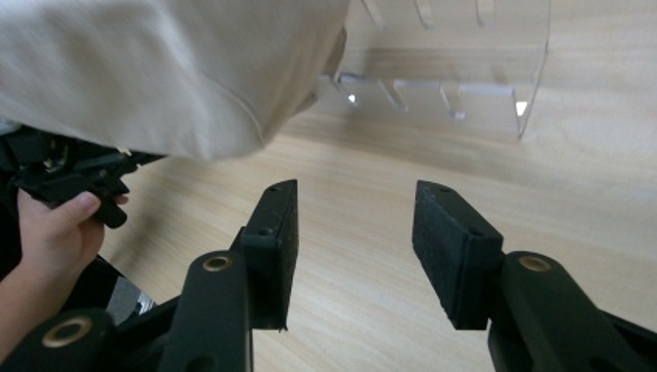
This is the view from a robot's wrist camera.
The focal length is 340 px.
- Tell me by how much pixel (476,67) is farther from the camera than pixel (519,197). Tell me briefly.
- Just about 1.4 inches.
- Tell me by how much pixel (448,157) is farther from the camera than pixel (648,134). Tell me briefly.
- Just about 2.3 inches.
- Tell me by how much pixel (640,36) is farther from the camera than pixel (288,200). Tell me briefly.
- Just about 4.2 inches.
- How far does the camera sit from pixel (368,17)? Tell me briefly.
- 12.0 inches.
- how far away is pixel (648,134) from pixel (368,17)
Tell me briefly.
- roughly 8.7 inches
